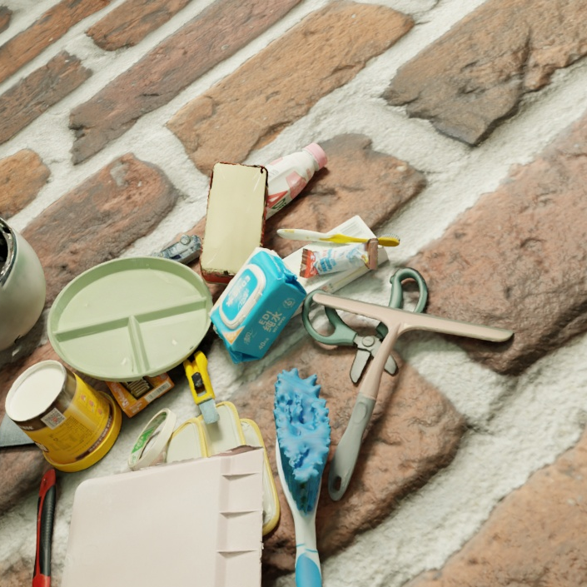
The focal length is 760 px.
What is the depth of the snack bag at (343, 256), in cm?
99.3
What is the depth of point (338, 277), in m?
1.02
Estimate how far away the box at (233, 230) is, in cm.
107.5
